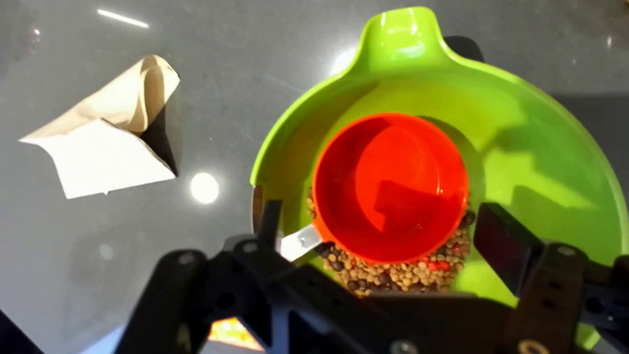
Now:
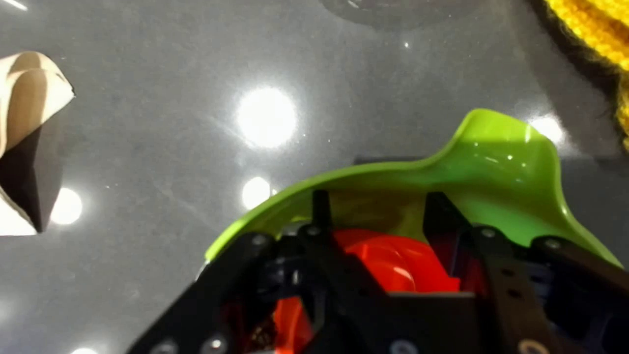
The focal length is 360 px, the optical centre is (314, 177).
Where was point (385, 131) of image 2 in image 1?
hidden
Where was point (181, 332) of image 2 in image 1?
on the gripper
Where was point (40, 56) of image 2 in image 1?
[155, 57]
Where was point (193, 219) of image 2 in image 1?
hidden
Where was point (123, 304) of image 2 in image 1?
[234, 218]
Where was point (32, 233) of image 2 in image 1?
[172, 177]
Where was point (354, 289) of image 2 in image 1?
on the gripper
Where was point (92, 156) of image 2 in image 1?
[198, 119]
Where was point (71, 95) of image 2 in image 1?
[178, 79]
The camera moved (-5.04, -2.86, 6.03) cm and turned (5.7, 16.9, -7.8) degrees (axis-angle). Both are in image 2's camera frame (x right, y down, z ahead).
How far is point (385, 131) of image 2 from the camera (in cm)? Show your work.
Match in image 1: hidden, so can't triangulate
Depth ≈ 21.2 cm
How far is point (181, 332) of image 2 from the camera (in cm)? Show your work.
Match in image 1: it moves with the camera, so can't triangulate
Depth ≈ 8.1 cm
